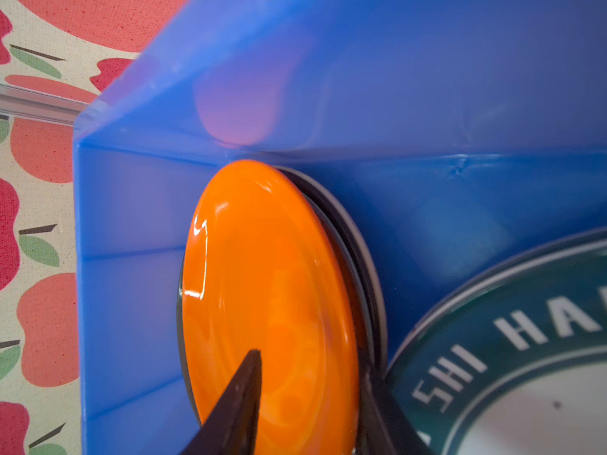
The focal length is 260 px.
more distant of the spot at 525,268 / the spot at 95,410	spot at 95,410
farther item, the spot at 371,328 vs the spot at 15,25	spot at 15,25
the spot at 26,27 distance from viewpoint (inches)	10
the spot at 222,204 depth estimate (inches)	6
straight-line distance the spot at 222,204 to the spot at 371,328 (inches)	4
line length the spot at 525,268 to the spot at 378,431 (inches)	2
